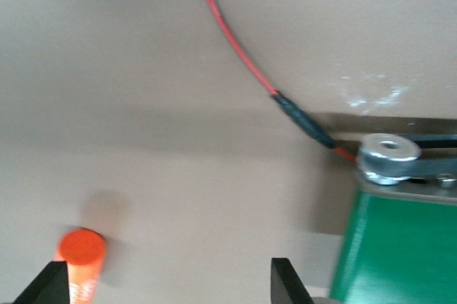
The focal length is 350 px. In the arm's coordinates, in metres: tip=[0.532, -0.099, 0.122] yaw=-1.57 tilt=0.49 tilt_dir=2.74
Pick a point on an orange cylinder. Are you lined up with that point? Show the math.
Orange cylinder: pixel (81, 248)
Where the gripper would land: (212, 134)
Error right in the picture ≈ -0.125 m
Error up in the picture ≈ -0.127 m
Picture right, in the arm's axes = (cos(yaw), sin(yaw)) = (cos(-1.57), sin(-1.57)) = (0.001, -1.000)
Picture up, in the arm's axes = (-sin(yaw), cos(yaw)) = (1.000, 0.001)
Move = error right · picture right + error up · picture up = -0.125 · (0.001, -1.000) + (-0.127) · (1.000, 0.001) = (-0.127, 0.125) m
Goal = tip + move = (0.532, -0.099) + (-0.127, 0.125) = (0.405, 0.026) m
Length of the move = √((-0.127)² + 0.125²) = 0.178 m
Lined up (within 0.02 m)? 0.178 ≥ 0.02, so no
